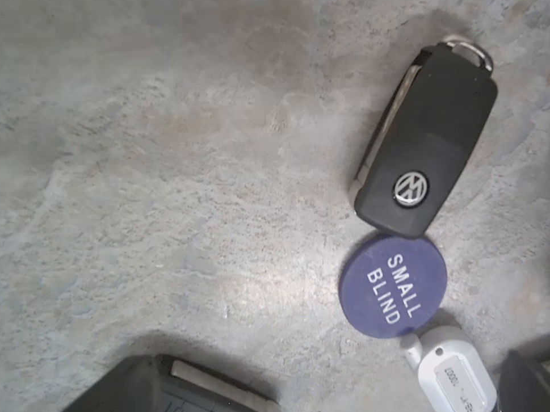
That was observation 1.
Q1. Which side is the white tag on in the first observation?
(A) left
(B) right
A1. B

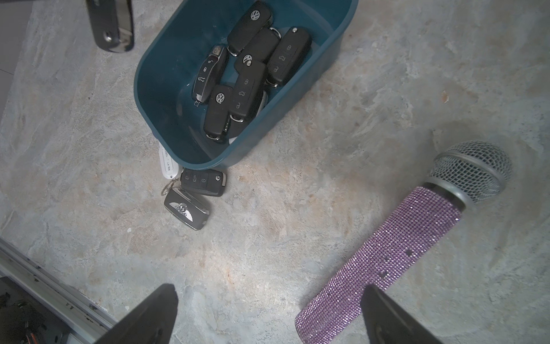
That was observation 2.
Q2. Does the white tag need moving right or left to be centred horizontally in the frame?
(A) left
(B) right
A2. B

